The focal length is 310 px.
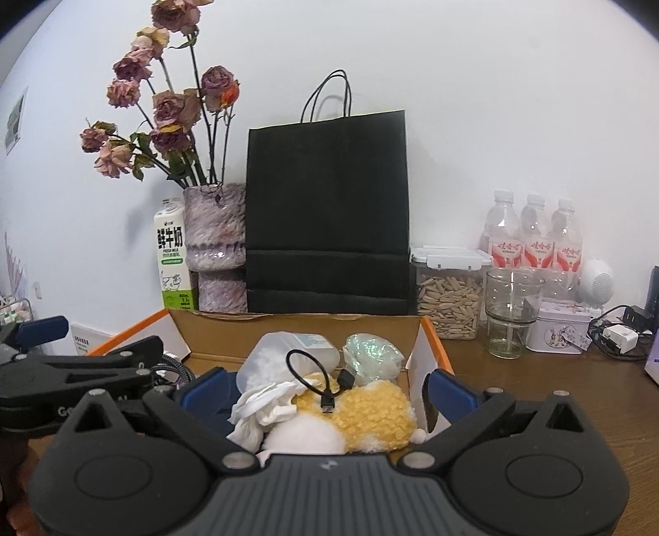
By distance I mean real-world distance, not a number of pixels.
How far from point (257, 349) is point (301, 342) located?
0.122 ft

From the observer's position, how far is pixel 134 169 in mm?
445

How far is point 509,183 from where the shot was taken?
17.72 inches

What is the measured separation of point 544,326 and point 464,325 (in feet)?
0.40

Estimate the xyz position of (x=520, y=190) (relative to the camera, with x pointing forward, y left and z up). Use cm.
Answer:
(44.6, -32.7, 14.1)

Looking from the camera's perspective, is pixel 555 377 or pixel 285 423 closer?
pixel 285 423

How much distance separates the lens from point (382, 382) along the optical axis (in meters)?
0.23

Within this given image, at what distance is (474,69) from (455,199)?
25.6 cm

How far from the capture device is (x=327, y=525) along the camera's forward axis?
35 millimetres

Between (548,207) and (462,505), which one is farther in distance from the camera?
(548,207)

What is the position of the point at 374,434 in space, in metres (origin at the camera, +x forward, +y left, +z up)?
(0.189, -0.031, -0.115)

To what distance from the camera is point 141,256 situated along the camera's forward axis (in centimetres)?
70.6

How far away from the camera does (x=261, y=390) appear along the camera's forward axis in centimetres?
19.7

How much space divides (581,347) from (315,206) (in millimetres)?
452

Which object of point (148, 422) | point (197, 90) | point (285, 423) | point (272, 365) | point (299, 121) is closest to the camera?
point (148, 422)

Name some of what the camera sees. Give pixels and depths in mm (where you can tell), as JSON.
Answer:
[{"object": "short black USB cable", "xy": [327, 401]}, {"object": "yellow plush toy", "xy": [371, 413], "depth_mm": 198}]

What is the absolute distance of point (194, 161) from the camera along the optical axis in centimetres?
45.6

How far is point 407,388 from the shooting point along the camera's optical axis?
302 millimetres
